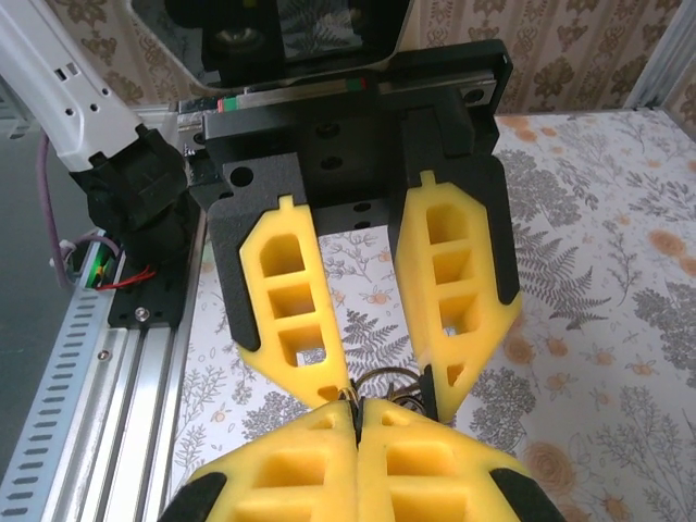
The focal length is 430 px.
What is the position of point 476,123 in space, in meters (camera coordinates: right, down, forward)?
(0.042, -0.046, 0.142)

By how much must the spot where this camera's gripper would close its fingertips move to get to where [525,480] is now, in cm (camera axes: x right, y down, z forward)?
(2.4, -0.4, -3.3)

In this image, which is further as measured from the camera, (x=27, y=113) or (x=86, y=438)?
(x=27, y=113)

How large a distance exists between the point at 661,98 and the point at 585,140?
0.232 meters

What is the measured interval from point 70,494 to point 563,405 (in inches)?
16.52

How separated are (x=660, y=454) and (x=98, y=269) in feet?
1.879

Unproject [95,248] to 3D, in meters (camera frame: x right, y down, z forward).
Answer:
(-0.299, -0.014, 0.492)

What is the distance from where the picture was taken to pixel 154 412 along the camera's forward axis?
37.3cm

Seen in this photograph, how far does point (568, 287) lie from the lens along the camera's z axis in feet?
1.508

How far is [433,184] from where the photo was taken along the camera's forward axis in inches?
4.38

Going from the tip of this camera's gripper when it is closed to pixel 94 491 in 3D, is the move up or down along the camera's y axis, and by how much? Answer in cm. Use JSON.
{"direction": "down", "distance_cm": 14.7}

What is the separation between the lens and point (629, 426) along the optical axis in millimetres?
367

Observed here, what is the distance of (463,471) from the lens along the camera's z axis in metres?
0.063

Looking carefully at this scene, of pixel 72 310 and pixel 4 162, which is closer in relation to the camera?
pixel 72 310

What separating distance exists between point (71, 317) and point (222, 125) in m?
0.418

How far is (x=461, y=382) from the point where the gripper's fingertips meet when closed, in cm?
3.2

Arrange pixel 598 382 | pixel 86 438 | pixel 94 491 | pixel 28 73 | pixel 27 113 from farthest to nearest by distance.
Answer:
1. pixel 27 113
2. pixel 598 382
3. pixel 86 438
4. pixel 94 491
5. pixel 28 73

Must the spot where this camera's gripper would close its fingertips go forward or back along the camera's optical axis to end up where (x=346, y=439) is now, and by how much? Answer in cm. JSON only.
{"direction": "back", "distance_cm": 2.1}

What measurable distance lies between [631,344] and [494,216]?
0.401 meters

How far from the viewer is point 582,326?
1.408 feet

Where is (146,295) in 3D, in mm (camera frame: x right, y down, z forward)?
(-212, 36, 438)

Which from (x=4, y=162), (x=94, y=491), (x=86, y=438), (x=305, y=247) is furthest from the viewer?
(x=4, y=162)

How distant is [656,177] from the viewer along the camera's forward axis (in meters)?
0.578

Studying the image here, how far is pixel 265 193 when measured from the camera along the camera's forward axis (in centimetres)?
11.1

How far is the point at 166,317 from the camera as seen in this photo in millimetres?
423

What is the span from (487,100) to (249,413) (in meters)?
0.330

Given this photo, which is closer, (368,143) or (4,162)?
(368,143)
